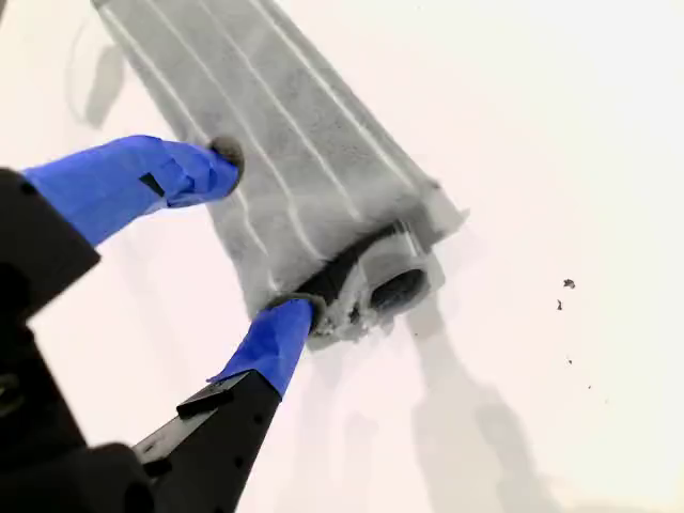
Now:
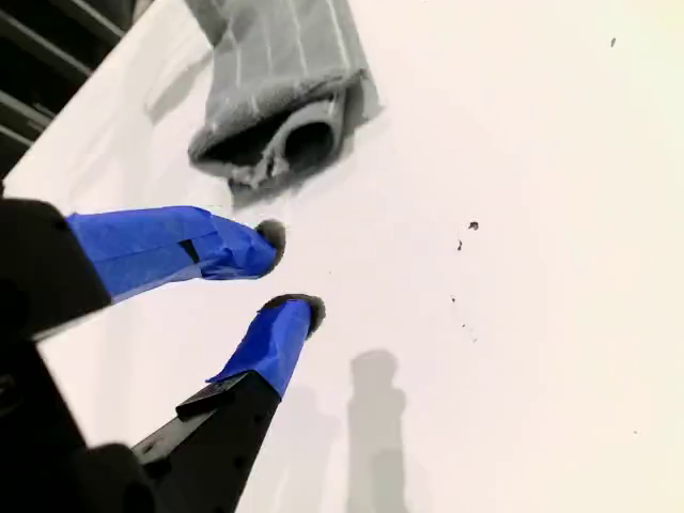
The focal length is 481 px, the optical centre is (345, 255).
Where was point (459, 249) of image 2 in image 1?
[559, 308]
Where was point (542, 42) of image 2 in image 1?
[598, 60]
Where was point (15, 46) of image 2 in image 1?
out of view
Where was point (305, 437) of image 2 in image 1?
[449, 495]
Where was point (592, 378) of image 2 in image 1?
out of view
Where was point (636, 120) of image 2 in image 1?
out of view
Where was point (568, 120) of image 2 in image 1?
[652, 158]
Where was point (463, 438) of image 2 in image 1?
[619, 489]
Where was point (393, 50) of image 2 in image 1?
[402, 61]
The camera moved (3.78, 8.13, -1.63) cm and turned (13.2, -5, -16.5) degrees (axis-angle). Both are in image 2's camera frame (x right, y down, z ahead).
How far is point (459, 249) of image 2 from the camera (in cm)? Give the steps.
Same point in image 1: (559, 308)
Lens distortion: small
Without the rotation = (559, 308) rotated by (-13.2, 5, 16.5) degrees = (585, 503)
Parallax in y = 503 − 249 = 254 px
Pixels from centre = 503 − 255 = 248 px
Depth = (focal length × move down − pixels from centre × move ahead) ÷ parallax = (481 × 8.13 − 248 × (-1.63)) ÷ 254 = (3910.53 − (-404.24)) ÷ 254 = 4314.77 ÷ 254 = 17.0 cm
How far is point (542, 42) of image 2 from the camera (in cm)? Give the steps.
Same point in image 1: (598, 60)
Lens distortion: small
Without the rotation = (598, 60) rotated by (-13.2, 5, 16.5) degrees = (671, 256)
Parallax in y = 256 − 42 = 214 px
Pixels from centre = 256 − 255 = 1 px
Depth = (focal length × move down − pixels from centre × move ahead) ÷ parallax = (481 × 8.13 − 1 × (-1.63)) ÷ 214 = (3910.53 − (-1.63)) ÷ 214 = 3912.16 ÷ 214 = 18.3 cm
